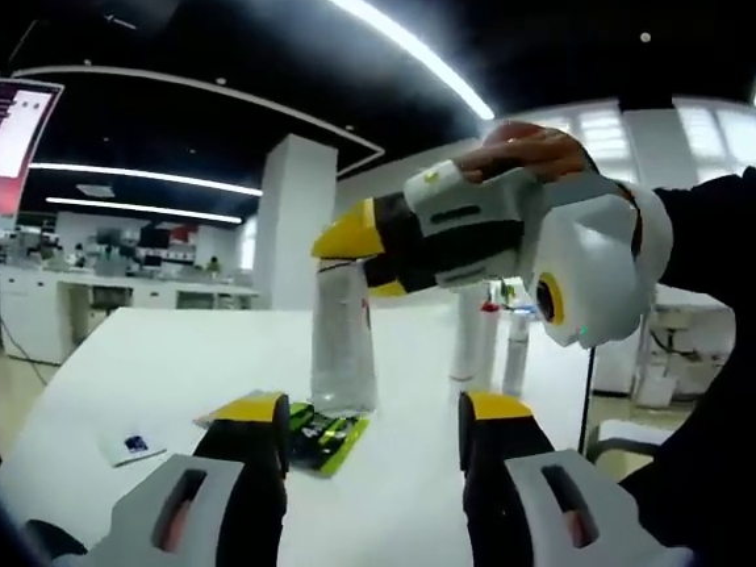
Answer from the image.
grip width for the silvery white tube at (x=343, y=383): 2.9 cm.
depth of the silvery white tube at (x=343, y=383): 12.5 cm.
